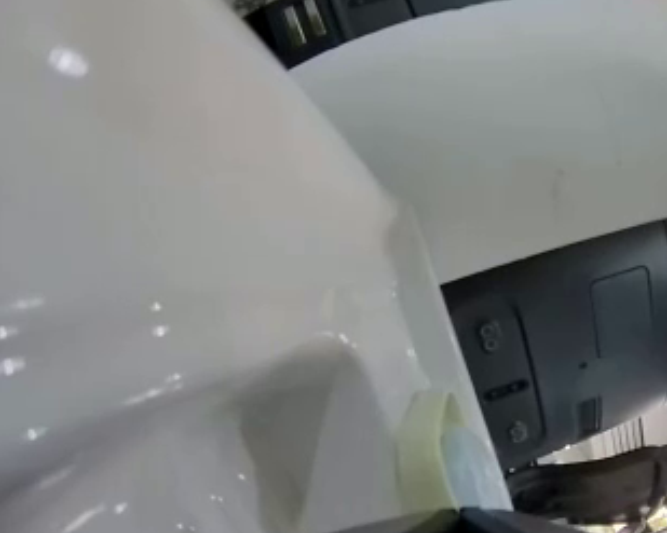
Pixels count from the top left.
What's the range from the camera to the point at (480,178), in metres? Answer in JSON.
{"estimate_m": 0.215}
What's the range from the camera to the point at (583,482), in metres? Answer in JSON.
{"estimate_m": 0.607}
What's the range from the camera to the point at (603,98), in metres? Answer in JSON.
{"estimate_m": 0.185}
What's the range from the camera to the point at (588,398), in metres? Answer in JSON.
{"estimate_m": 0.448}
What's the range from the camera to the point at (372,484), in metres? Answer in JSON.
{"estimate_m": 0.116}
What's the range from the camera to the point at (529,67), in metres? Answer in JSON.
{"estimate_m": 0.205}
